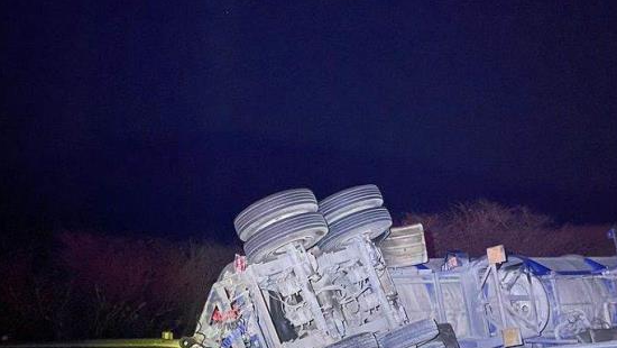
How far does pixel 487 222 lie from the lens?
3706 centimetres

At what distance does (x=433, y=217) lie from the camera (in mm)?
38665

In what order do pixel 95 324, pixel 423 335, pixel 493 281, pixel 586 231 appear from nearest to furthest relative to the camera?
pixel 423 335 < pixel 493 281 < pixel 95 324 < pixel 586 231

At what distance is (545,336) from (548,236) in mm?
27627

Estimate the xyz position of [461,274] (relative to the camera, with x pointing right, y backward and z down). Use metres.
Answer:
(2.16, -10.92, 1.42)

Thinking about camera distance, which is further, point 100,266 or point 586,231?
point 586,231

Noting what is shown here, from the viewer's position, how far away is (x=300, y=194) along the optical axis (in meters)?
8.80

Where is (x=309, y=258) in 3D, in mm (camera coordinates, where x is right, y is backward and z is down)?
(10, -8937, 963)

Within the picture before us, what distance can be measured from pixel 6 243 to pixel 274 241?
22.7 m

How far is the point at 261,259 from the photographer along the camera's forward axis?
8.91m

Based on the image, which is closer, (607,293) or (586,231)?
(607,293)

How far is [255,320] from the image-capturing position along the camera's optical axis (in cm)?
920

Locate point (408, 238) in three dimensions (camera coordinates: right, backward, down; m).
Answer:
(1.34, -10.38, 0.86)

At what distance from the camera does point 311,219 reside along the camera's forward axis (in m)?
8.62

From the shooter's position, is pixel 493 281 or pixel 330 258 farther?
pixel 493 281

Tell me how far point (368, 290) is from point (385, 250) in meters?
1.39

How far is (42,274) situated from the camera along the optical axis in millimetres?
27199

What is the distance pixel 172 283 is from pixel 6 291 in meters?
5.97

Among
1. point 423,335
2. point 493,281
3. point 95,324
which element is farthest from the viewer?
point 95,324

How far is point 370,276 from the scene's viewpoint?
9034 mm

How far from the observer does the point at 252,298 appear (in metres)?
9.05

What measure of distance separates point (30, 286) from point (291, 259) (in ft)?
56.2

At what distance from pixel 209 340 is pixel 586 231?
33600 millimetres
